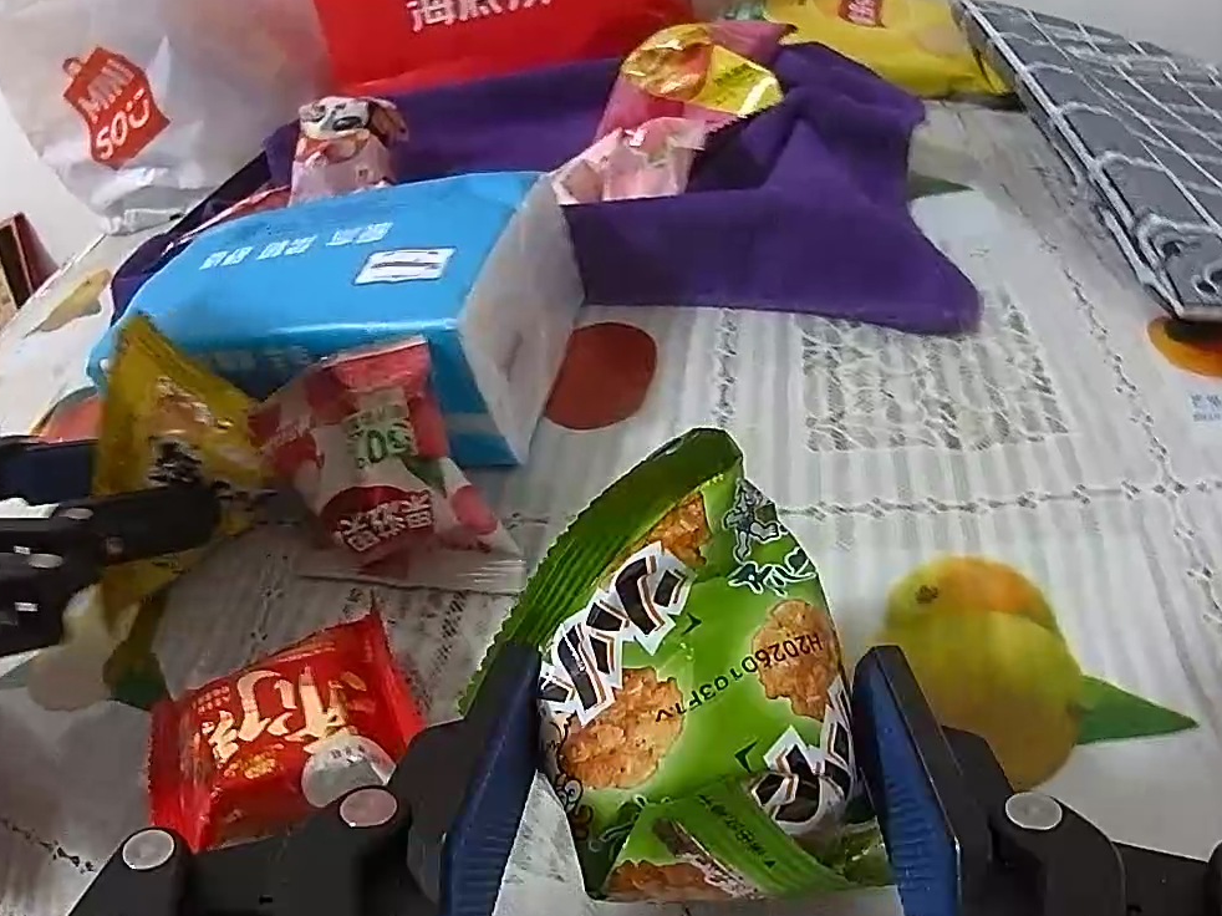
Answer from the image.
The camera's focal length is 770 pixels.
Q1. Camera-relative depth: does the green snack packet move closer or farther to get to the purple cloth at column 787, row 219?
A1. farther

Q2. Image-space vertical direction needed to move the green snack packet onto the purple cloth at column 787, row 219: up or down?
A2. up

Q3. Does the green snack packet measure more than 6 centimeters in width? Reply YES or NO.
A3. NO

